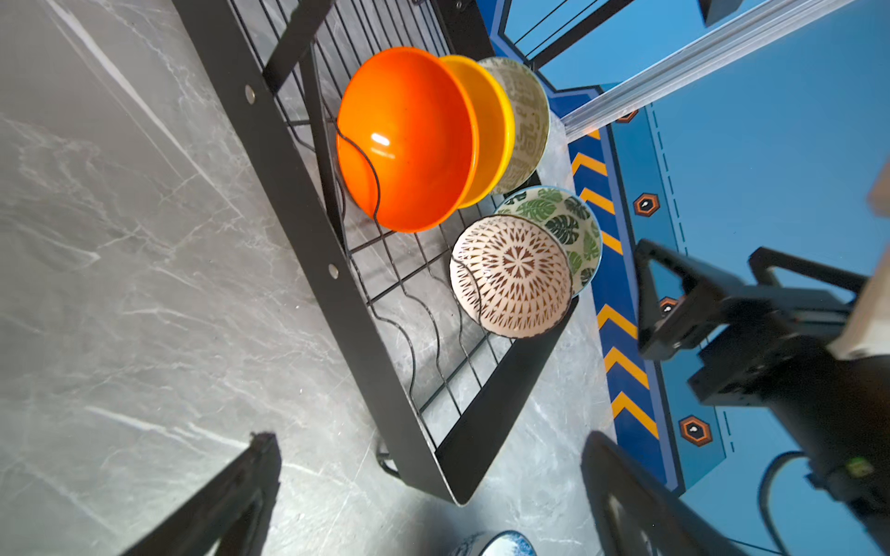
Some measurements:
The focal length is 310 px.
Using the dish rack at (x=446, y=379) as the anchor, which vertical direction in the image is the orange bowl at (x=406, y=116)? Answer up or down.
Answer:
up
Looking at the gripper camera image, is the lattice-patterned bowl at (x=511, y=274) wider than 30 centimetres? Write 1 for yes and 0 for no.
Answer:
0
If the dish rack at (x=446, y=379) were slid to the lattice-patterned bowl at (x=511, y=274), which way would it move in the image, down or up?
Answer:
up
